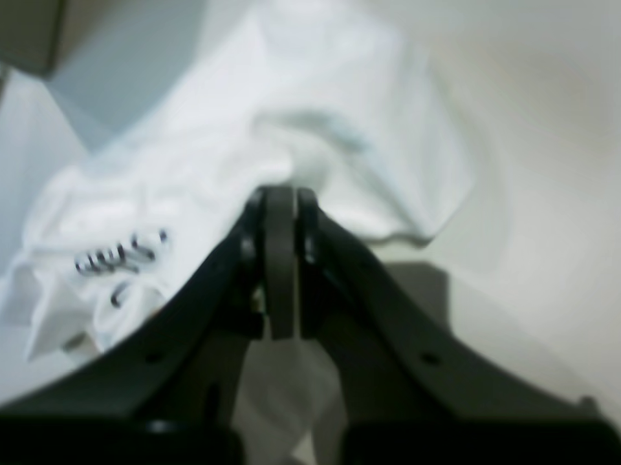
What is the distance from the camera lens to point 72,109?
11.02 inches

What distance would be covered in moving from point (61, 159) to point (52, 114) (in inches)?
1.70

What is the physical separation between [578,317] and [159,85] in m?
0.265

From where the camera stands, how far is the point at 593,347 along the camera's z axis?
131mm

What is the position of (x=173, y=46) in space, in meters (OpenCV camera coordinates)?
(-0.090, -0.123, 0.234)

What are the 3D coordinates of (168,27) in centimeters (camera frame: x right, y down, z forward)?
(-9.5, -13.8, 23.8)

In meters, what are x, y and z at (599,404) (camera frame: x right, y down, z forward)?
(0.107, 0.064, 0.129)

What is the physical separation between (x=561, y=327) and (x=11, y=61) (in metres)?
0.413

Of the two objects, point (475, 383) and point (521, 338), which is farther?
point (521, 338)

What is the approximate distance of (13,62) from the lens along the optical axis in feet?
0.946

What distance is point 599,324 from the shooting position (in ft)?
0.428

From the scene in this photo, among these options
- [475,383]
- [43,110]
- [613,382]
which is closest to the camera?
[475,383]

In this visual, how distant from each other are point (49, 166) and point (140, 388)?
31.0 centimetres

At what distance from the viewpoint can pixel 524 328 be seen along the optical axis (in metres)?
0.141

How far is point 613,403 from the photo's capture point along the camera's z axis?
0.418ft

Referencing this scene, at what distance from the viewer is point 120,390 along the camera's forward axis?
5.0 cm

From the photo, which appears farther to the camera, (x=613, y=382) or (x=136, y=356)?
(x=613, y=382)

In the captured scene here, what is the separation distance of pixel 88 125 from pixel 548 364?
322 millimetres

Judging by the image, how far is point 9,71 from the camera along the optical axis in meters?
0.322

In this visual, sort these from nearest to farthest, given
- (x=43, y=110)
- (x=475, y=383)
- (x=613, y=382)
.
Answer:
(x=475, y=383), (x=613, y=382), (x=43, y=110)

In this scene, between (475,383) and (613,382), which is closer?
(475,383)

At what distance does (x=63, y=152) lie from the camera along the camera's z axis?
0.918 ft
